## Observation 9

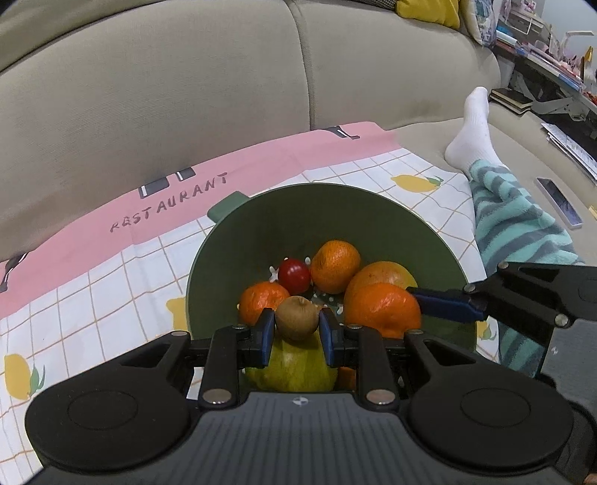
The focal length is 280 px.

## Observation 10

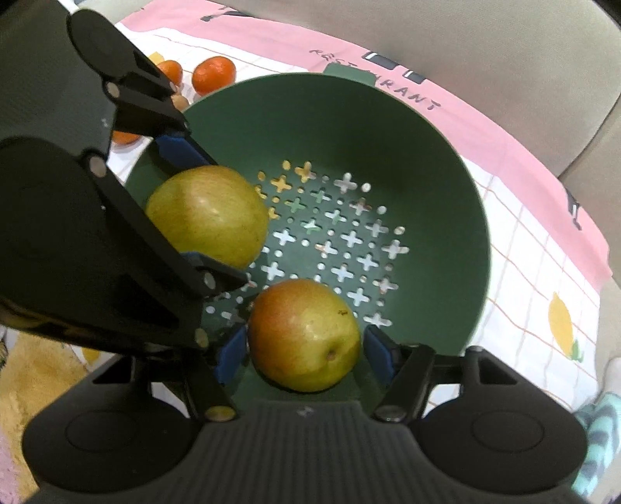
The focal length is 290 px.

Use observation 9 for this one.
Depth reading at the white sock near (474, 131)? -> ~16.7 inches
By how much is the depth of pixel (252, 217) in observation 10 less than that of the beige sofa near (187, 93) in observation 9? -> 7.0 inches
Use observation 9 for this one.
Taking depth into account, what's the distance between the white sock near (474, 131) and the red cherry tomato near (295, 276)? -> ~18.1 inches
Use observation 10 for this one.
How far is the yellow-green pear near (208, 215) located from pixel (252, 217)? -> ~1.0 inches
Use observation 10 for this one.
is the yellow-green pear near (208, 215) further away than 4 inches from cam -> yes
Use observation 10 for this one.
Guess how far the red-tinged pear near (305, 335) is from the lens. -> ~4.6 inches
